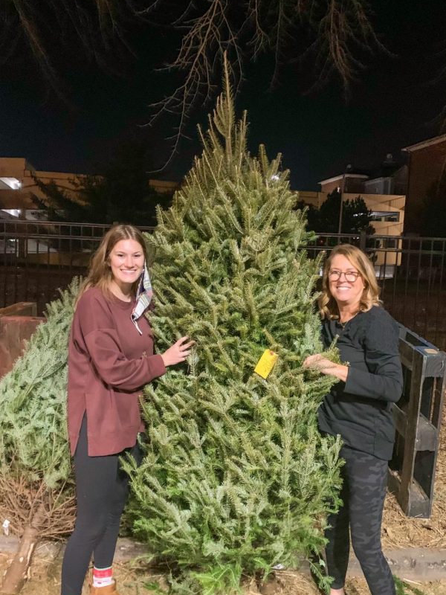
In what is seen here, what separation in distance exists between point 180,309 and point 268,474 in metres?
0.93

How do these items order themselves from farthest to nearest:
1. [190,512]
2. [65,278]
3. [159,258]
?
[65,278], [159,258], [190,512]

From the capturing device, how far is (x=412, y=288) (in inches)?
704

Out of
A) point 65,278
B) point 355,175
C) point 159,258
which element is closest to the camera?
point 159,258

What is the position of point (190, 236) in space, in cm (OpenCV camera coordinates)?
(-17, -32, 279)

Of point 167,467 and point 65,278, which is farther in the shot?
point 65,278

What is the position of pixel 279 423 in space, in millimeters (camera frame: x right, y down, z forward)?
(278, 625, 2572)

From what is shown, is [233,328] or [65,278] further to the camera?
[65,278]

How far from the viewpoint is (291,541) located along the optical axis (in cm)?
262

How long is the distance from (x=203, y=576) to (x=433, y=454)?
205cm

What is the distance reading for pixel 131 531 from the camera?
3421 mm

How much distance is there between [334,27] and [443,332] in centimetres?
728

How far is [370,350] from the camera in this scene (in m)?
2.57

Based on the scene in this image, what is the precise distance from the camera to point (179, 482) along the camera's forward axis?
2618 millimetres

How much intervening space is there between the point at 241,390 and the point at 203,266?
646 mm

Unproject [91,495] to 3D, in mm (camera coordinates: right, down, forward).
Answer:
(-651, 983, 2577)

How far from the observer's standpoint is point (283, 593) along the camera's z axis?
3.09 metres

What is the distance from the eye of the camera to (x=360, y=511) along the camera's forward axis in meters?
2.58

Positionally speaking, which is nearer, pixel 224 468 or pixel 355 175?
pixel 224 468

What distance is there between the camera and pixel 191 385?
2630 mm

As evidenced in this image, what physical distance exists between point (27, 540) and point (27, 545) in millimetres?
38

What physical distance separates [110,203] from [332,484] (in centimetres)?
2206

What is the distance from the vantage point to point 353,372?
249 centimetres
